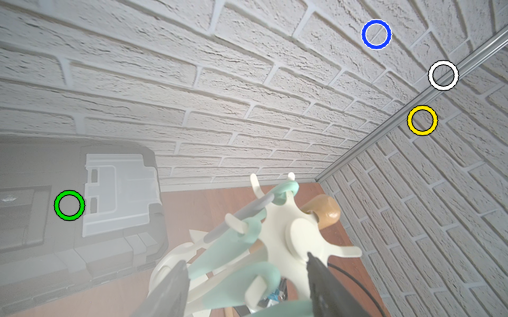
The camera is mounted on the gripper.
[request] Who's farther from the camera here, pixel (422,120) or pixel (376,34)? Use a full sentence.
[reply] Of pixel (422,120) and pixel (376,34), the more distant from the viewpoint is pixel (422,120).
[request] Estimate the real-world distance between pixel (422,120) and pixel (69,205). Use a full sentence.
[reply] The vector from pixel (422,120) to pixel (69,205) has a length of 92.2 cm.
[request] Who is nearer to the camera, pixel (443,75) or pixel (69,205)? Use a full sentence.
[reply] Looking at pixel (443,75) and pixel (69,205), the camera sits closer to pixel (69,205).
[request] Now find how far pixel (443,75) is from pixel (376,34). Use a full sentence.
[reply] From pixel (376,34) to pixel (443,75) it is 38.2 cm.
